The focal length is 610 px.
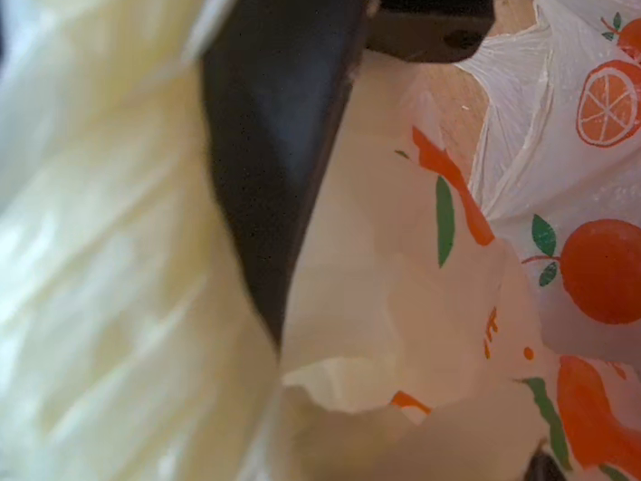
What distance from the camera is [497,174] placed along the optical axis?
1.230ft

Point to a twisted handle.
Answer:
(117,87)

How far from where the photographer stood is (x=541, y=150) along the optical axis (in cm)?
36.7

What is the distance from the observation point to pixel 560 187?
1.158 feet

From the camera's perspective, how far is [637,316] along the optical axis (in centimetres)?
31.9

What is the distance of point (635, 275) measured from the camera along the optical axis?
325mm
